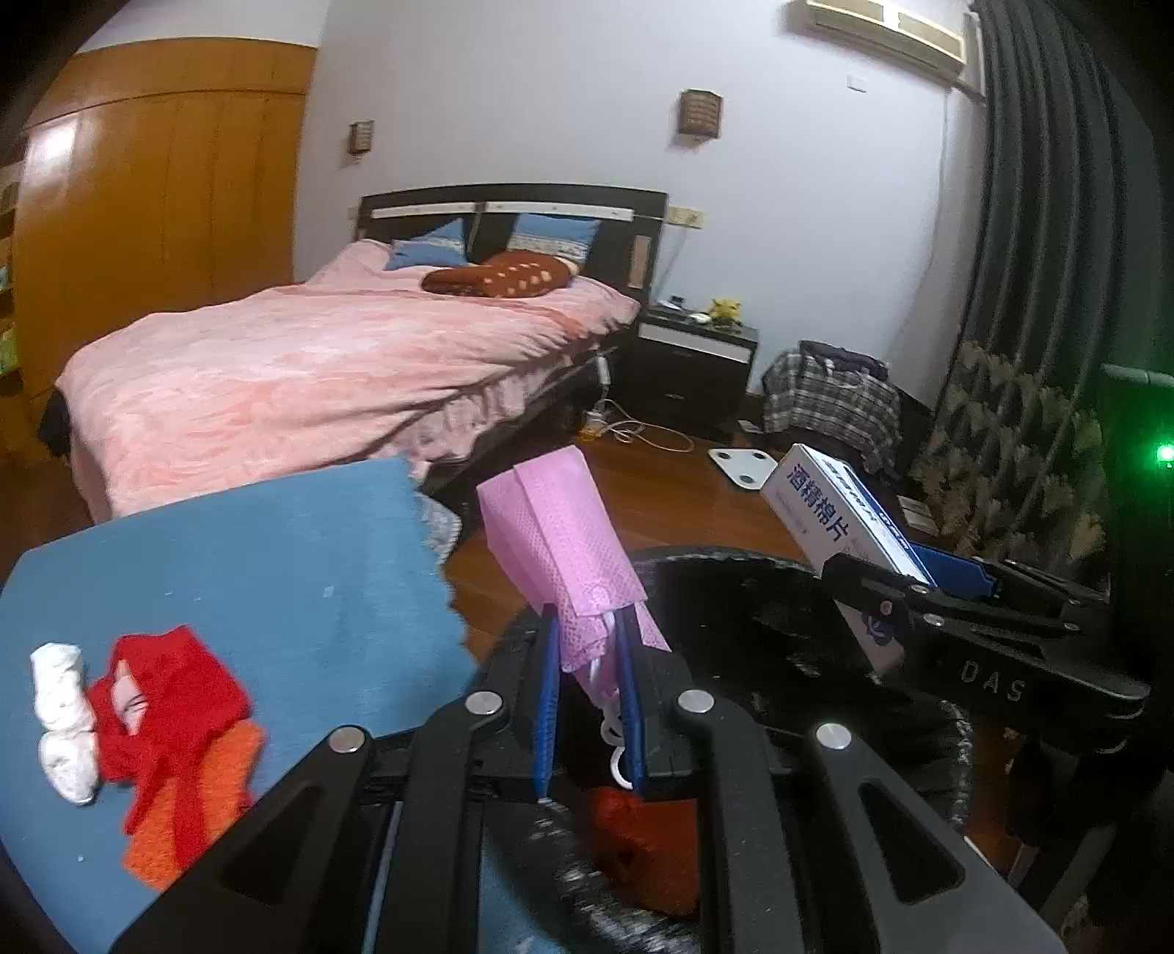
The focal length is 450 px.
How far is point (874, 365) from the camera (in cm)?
160.4
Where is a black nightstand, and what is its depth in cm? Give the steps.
Position in the image: (682, 376)
Opposite edges: (619, 354), (746, 387)
Span in the image = √((746 − 619)² + (387 − 354)²) = 131 px
Real span ≈ 53.6 cm
Distance from the camera = focal length × real span ÷ span in the image = 450 × 53.6 ÷ 131 = 184.1 cm
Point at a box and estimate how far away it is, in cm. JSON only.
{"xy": [813, 492], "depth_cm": 18.2}
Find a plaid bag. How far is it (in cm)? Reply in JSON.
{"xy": [853, 409], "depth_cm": 165.1}
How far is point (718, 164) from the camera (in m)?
1.561
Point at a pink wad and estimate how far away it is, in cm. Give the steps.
Position in the image: (552, 538)
Opposite edges: (527, 600), (626, 556)
Span in the image = √((626 − 527)² + (600 − 556)²) = 108 px
Real span ≈ 3.3 cm
Distance from the camera = focal length × real span ÷ span in the image = 450 × 3.3 ÷ 108 = 13.8 cm
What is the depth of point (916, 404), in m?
1.594
